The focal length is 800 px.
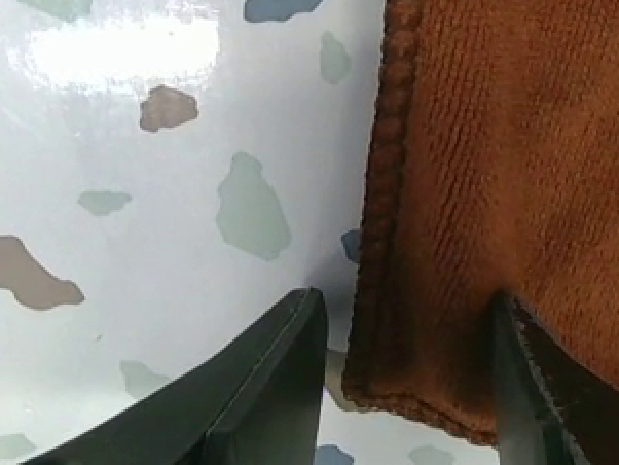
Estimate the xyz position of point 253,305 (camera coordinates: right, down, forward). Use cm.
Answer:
(-1.0, 1.4, 15.7)

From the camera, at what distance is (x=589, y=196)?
0.441 feet

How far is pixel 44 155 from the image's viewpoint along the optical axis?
143 millimetres

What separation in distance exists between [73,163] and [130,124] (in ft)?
0.04

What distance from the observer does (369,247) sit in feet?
0.46

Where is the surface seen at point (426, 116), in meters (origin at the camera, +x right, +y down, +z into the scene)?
(0.019, -0.018, 0.125)

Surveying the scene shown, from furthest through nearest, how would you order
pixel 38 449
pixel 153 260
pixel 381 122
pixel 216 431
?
pixel 38 449 > pixel 153 260 > pixel 381 122 > pixel 216 431

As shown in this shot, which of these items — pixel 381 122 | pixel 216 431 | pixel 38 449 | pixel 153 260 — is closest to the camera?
pixel 216 431

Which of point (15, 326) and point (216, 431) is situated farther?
point (15, 326)

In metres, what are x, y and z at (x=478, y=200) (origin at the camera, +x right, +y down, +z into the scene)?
(0.028, -0.005, 0.132)

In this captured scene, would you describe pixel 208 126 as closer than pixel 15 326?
Yes

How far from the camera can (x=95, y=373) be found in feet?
0.55

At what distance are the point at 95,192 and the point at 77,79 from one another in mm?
21

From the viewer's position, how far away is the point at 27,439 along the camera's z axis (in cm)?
17.7

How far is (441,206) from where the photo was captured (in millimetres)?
132

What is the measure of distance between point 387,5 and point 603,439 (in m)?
0.07

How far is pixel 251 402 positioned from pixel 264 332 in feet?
0.09

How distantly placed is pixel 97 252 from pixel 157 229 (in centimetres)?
1.2

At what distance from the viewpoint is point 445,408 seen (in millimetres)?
156

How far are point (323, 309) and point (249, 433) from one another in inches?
2.23

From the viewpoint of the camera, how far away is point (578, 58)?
4.82 inches

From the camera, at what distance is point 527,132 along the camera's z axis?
0.13m
